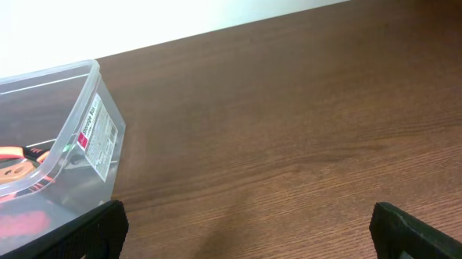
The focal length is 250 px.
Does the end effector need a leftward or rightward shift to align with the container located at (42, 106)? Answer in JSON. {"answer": "left"}
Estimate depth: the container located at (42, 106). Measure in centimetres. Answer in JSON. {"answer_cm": 34.6}
